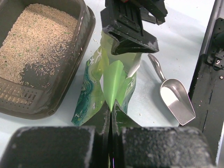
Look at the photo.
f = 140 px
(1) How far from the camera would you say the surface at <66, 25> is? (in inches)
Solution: Somewhere near 17.5 in.
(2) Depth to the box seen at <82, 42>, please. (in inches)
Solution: Maybe 14.2 in.
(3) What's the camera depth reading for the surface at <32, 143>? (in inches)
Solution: It's roughly 1.4 in from the lens.
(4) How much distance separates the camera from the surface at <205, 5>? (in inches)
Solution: 20.9 in.
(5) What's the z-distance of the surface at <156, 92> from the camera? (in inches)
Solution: 17.2 in, roughly.
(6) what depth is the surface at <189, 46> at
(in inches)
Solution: 19.1 in from the camera.
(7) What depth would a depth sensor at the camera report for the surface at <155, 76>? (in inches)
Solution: About 17.6 in.
